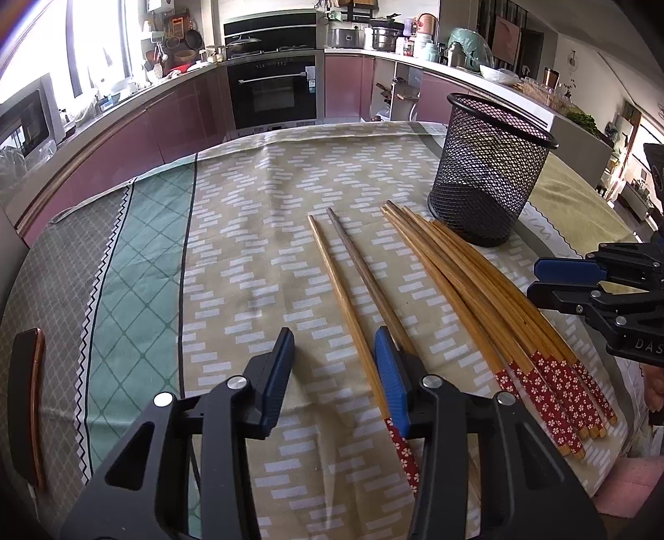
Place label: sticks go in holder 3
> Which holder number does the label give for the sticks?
Holder 3
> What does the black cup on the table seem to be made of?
Metal mesh
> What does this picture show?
It shows robot grippers over a cloth-covered kitchen table with wooden sticks and a black mesh cup on it.
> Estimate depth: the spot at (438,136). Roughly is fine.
30 centimeters
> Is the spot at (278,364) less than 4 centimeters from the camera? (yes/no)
no
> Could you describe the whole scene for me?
A table covered with a patterned cloth stands in a kitchen, with several wooden sticks that have red patterned ends lying on it beside a black mesh cup. Black gripper fingers reach in from the bottom of the view, and another gripper is visible at the right. Behind the table are counters with purplish cabinets, a dark oven and various pots and kitchen items.
